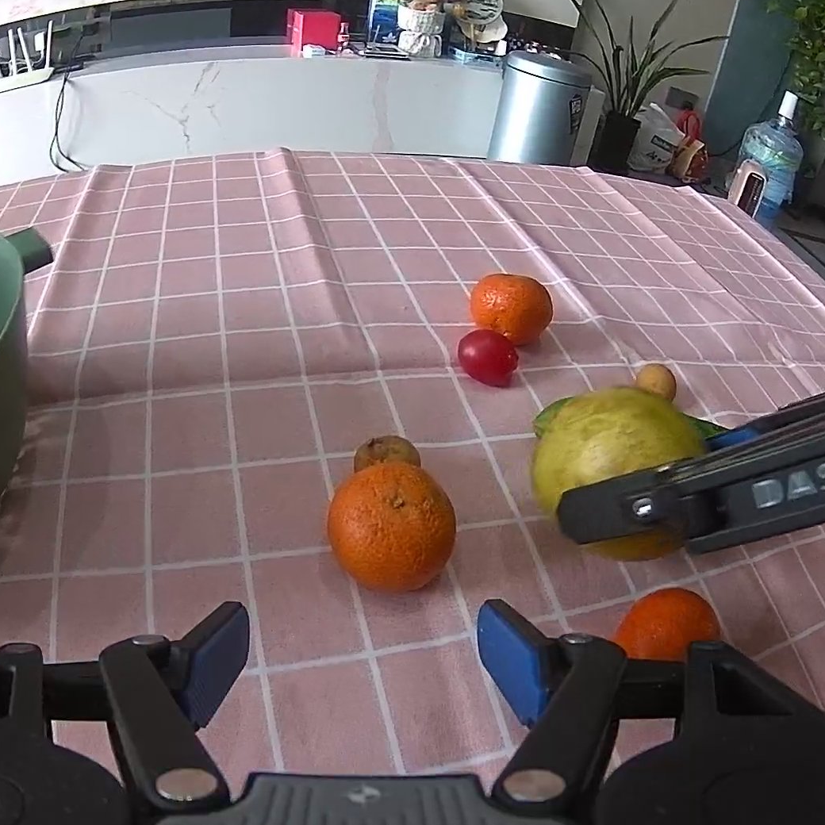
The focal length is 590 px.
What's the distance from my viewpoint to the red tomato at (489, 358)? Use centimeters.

It's roughly 29.6 centimeters from the lens.

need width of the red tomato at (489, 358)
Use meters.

Looks like 0.032 meters.

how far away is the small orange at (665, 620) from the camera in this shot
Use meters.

It's 0.183 meters away.

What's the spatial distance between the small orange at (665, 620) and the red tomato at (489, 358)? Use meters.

About 0.163 meters, straight-line.

